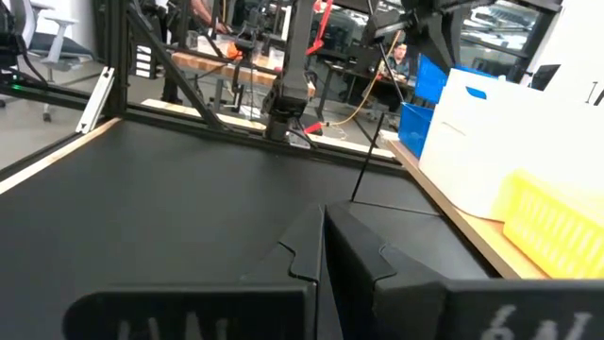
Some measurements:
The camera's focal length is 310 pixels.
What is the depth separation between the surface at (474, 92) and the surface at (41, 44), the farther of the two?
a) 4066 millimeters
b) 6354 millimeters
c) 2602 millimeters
c) 2602 millimeters
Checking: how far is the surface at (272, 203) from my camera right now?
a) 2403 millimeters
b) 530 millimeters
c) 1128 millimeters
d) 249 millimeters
b) 530 millimeters
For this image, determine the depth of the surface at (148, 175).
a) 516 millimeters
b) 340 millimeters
a) 516 millimeters
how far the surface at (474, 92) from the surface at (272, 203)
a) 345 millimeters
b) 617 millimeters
a) 345 millimeters
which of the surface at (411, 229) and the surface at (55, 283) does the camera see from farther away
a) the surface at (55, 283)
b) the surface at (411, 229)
b) the surface at (411, 229)
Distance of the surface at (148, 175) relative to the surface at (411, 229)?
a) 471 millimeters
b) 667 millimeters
a) 471 millimeters
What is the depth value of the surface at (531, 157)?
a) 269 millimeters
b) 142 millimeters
a) 269 millimeters
